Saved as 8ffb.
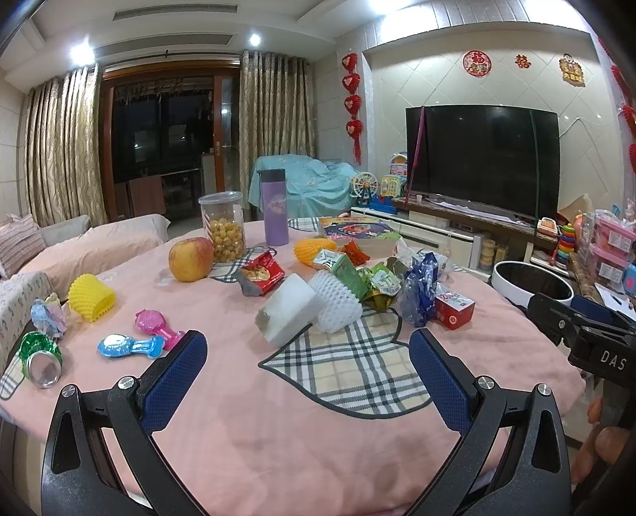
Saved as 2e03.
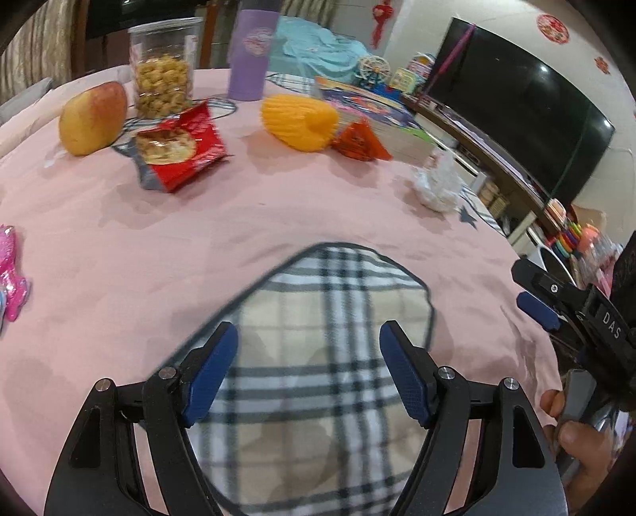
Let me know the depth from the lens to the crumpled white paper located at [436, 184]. 23 cm.
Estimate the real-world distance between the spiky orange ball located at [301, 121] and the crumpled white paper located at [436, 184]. 15 cm.
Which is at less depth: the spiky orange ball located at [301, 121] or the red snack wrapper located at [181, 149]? The red snack wrapper.
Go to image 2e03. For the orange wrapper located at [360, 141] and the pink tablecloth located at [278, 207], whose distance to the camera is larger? The orange wrapper.
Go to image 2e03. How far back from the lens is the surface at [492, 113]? 92 cm.
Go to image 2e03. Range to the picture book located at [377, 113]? 30 cm.
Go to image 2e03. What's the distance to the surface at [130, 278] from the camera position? 12 cm.
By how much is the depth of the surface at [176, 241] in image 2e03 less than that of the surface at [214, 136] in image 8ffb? 221 cm.
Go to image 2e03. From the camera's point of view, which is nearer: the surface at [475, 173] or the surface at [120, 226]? The surface at [120, 226].
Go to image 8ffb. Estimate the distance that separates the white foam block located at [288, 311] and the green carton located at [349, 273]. 11 cm.
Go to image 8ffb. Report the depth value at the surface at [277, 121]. 250 cm.
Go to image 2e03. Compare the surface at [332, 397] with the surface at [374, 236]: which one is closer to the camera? The surface at [332, 397].
